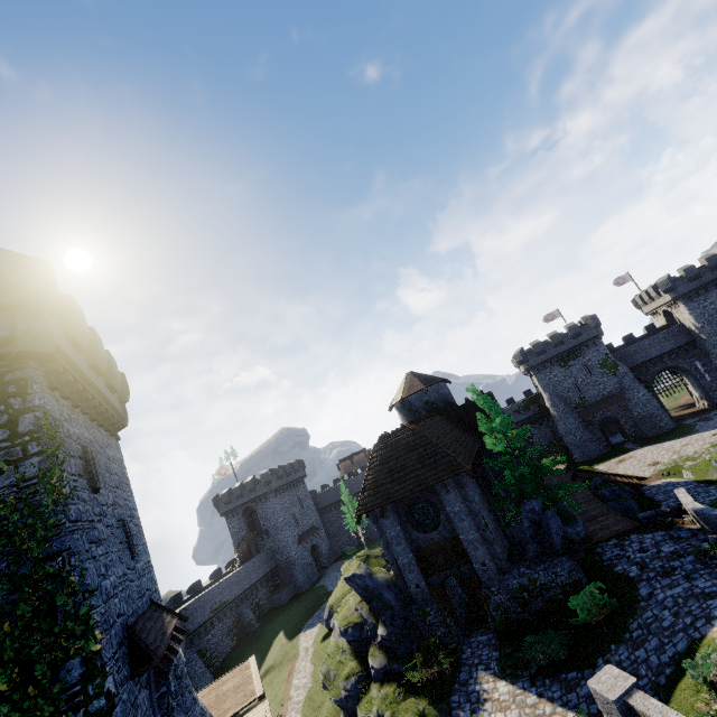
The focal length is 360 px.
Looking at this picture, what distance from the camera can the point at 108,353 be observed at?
57.5 ft

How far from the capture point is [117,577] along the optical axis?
1157cm

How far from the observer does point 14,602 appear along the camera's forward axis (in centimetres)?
845

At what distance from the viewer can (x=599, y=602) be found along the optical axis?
14.4 meters

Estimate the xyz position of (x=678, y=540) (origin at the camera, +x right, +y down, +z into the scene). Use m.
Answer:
(13.77, 7.84, 15.43)

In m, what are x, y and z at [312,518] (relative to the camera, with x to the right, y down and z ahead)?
(-7.72, 26.51, 59.53)

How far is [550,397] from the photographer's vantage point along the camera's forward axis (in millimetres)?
50750

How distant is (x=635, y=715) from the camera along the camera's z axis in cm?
967

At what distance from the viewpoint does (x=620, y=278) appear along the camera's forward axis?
2227 inches

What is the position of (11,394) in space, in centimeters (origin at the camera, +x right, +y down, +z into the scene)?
(-968, 102, 1001)

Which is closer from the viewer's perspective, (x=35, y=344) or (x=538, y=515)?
(x=35, y=344)

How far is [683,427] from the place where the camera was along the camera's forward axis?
43.5m

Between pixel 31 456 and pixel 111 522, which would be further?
pixel 111 522

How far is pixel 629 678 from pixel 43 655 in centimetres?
1531

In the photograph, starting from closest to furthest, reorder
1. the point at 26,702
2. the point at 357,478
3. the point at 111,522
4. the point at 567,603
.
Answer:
the point at 26,702 < the point at 111,522 < the point at 567,603 < the point at 357,478

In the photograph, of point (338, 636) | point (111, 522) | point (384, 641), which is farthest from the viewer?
point (338, 636)

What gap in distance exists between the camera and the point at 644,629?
12695mm

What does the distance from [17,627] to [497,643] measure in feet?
59.7

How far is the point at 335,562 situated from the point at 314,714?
35.8 meters

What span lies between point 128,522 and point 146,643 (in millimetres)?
5384

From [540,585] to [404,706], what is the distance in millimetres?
7994

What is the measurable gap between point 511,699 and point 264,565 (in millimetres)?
44095

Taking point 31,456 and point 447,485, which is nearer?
point 31,456
